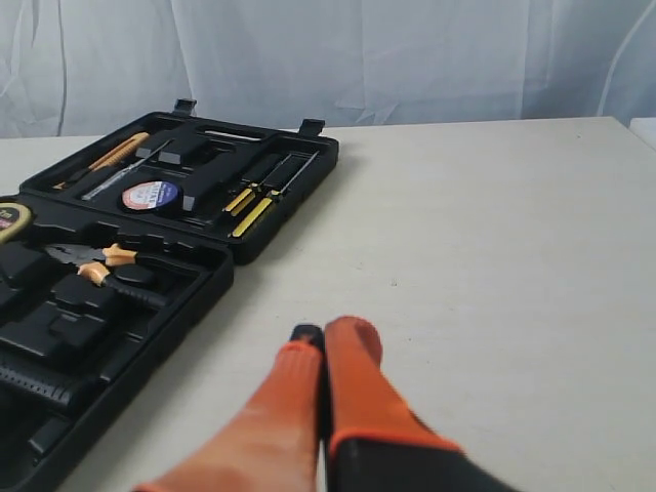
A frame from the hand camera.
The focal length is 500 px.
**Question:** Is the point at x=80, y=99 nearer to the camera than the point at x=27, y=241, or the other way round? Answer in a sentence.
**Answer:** The point at x=27, y=241 is in front.

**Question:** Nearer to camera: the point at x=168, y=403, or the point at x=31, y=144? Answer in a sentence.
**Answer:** The point at x=168, y=403 is the nearer one.

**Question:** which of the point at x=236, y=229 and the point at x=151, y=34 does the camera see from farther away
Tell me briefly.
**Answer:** The point at x=151, y=34, I'd say.

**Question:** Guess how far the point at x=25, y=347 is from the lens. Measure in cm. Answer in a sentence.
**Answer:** It's roughly 30.2 centimeters from the lens.

